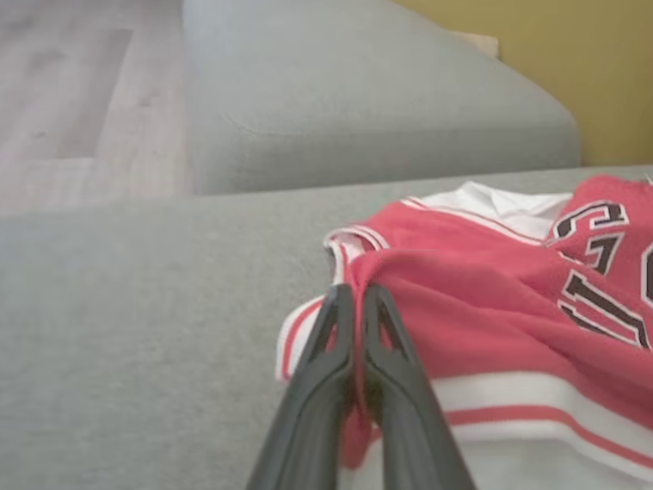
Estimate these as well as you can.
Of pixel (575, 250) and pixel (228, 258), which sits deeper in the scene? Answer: pixel (228, 258)
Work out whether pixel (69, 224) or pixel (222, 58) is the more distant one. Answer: pixel (222, 58)
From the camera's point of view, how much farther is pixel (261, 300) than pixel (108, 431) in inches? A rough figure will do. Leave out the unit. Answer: 2
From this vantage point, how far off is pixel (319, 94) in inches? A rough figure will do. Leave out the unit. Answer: 21
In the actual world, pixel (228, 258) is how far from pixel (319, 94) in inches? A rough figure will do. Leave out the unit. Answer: 14
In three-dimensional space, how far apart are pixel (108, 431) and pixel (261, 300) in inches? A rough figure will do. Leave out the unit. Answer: 4
